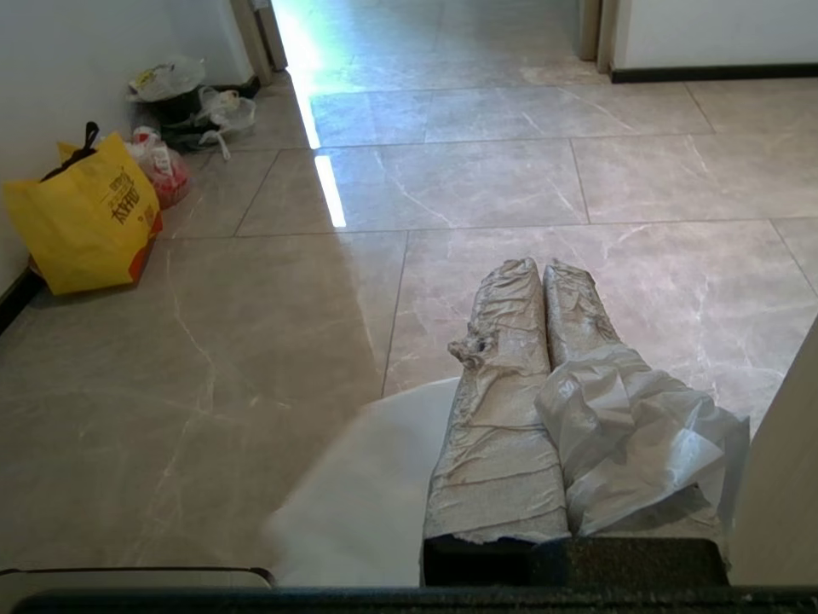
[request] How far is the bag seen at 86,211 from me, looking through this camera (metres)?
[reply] 1.049 m
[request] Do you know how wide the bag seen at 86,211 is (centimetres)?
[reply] 26.9 cm
